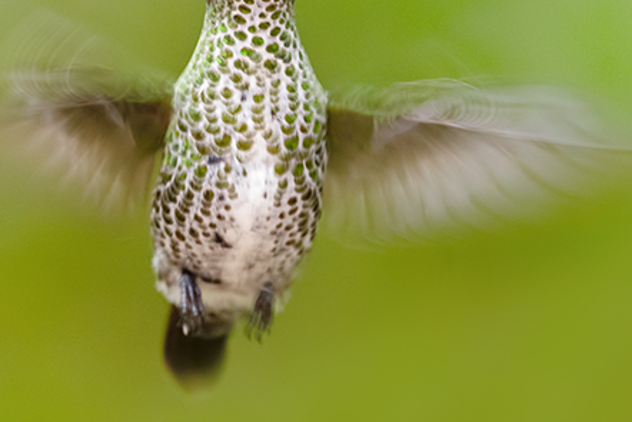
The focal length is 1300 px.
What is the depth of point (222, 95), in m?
0.188
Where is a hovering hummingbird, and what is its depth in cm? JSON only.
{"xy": [286, 148], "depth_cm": 19.0}
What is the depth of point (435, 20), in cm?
28.2
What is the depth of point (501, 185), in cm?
20.4
